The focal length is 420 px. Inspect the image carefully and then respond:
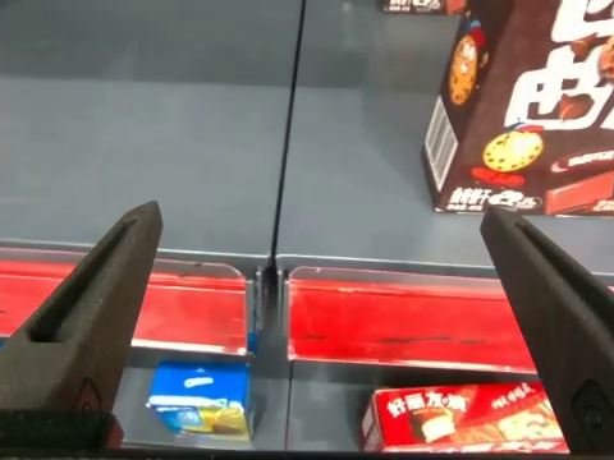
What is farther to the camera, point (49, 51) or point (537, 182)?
point (49, 51)

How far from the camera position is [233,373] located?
42.2 centimetres

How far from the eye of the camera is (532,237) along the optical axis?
0.345 ft

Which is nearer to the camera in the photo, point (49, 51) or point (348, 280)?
point (348, 280)

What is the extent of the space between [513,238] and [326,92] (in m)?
0.177

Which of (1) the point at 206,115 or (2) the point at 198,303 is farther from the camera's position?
(1) the point at 206,115

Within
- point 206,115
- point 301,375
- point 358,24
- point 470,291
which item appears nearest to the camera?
point 470,291

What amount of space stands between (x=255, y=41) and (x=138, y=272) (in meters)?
0.237

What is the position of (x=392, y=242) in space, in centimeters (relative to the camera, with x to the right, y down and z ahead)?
(3.7, 0.5, 18.7)

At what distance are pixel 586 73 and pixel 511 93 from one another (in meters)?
0.023

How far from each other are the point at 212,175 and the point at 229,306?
0.070 m

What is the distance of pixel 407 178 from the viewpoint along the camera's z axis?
21.1 centimetres

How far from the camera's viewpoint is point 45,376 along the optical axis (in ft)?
0.216

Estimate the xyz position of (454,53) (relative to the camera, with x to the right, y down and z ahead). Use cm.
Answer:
(5.9, -7.1, 16.9)

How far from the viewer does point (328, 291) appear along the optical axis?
0.169 meters

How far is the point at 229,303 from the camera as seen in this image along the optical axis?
0.179 m

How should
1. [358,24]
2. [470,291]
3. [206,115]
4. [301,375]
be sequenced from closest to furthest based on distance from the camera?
1. [470,291]
2. [206,115]
3. [358,24]
4. [301,375]

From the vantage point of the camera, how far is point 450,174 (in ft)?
0.583

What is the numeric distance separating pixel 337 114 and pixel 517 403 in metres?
0.365

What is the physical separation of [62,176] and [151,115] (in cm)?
6.1

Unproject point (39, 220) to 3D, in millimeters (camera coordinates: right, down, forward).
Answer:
(-126, -5, 191)

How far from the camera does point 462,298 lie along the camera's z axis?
16.8cm

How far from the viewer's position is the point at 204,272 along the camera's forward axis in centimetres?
17.5
